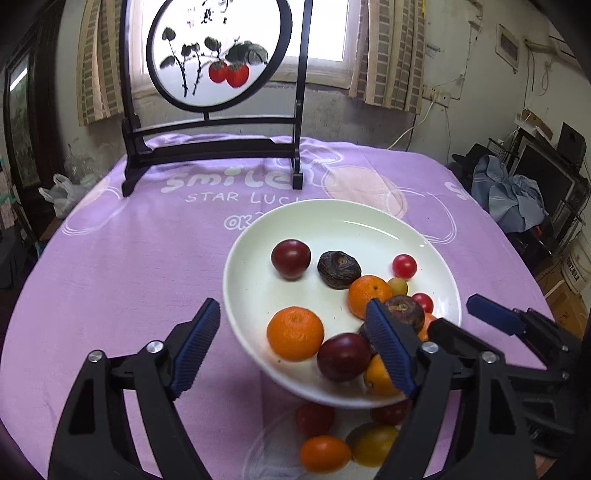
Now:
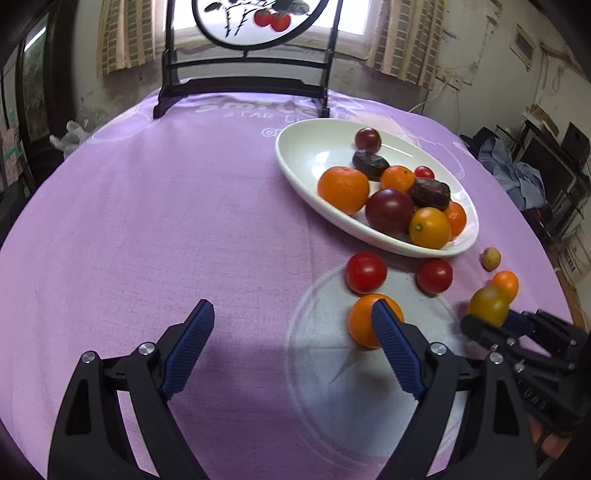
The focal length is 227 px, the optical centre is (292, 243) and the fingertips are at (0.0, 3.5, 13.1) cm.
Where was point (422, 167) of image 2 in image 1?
[401, 256]
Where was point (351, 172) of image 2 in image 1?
[301, 324]
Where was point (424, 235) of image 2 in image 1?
[376, 390]
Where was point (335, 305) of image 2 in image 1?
[285, 445]
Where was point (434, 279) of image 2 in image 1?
[391, 417]
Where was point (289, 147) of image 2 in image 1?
[246, 257]
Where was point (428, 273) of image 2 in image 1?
[383, 415]
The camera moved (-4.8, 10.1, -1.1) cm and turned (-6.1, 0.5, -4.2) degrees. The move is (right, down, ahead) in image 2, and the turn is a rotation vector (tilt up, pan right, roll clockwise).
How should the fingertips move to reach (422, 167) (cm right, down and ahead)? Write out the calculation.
Match in image 1: (401, 256)
Lens distortion: too large to triangulate
Estimated depth: about 25.6 cm
Right of the camera: about 17.3 cm
Down from the camera: about -10.2 cm
Offset = (right, down, depth) - fingertips = (17.3, -10.2, 25.6) - (0.0, 3.5, 13.1) = (17.3, -13.7, 12.5) cm
Would the fingertips close on that exact spot? no
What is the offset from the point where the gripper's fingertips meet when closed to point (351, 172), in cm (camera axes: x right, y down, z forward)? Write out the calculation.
Match in image 1: (301, 324)
Lens distortion: small
Corrected for the turn = (301, 324) rotated by (6.1, -0.5, 4.2) degrees = (294, 298)
Parallax in y = 298 - 172 = 126 px
Pixels from centre = 298 - 243 = 55 px
Depth = (focal length * move down - pixels from centre * move ahead) / parallax = (227 * 10.1 - 55 * (-1.1)) / 126 = (2292.7 - (-60.5)) / 126 = 2353.2 / 126 = 18.7 cm
Right of the camera: about 5.2 cm
Down from the camera: about -6.1 cm
Offset = (right, down, depth) - fingertips = (5.2, -6.1, 18.7) - (0.0, 3.5, 13.1) = (5.2, -9.6, 5.6) cm
Would the fingertips close on that exact spot? no
